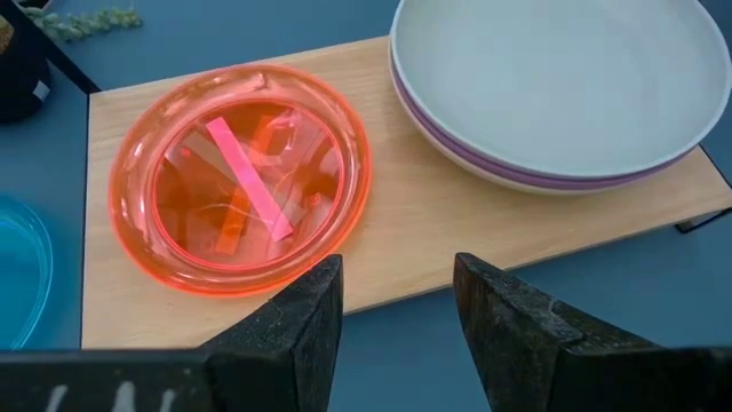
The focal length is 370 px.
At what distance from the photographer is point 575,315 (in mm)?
67

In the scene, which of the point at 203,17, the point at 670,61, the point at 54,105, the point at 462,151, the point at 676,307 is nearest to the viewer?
the point at 462,151

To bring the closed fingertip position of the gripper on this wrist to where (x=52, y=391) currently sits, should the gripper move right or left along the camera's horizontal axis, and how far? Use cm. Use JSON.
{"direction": "left", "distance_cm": 4.0}

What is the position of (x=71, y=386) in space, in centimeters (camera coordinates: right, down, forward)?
(-2.8, 1.7, 3.4)

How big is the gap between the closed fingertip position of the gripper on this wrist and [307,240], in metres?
0.122

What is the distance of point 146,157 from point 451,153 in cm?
19.0

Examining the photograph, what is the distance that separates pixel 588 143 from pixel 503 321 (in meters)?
0.192

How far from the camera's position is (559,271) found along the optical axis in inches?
11.02

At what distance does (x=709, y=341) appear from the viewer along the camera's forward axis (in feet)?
0.860

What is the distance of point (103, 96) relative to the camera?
0.268 meters

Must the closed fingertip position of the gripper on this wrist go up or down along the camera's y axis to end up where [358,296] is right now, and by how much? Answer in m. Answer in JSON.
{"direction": "down", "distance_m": 0.032}

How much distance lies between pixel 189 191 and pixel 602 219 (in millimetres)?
270

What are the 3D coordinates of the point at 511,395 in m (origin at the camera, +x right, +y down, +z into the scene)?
(0.028, 0.037, 0.073)

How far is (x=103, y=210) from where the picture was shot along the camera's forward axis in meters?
0.234

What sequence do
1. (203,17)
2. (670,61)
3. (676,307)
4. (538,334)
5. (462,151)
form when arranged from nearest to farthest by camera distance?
(538,334) → (462,151) → (670,61) → (676,307) → (203,17)

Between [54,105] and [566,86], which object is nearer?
[566,86]

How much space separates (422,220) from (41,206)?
289 mm

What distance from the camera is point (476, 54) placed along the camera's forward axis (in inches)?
10.01

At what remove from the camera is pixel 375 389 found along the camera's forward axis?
0.231 m

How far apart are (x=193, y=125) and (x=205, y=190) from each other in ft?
0.154

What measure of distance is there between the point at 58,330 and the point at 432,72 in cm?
30.3

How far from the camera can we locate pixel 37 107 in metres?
0.310

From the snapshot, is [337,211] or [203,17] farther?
[203,17]

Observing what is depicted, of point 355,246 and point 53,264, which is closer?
point 355,246

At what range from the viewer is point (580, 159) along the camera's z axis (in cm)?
21.7

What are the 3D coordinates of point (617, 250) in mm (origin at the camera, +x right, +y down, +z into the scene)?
(195, 32, 288)

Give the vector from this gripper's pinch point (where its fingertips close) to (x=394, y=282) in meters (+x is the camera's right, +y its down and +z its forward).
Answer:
(0.005, 0.024, 0.112)
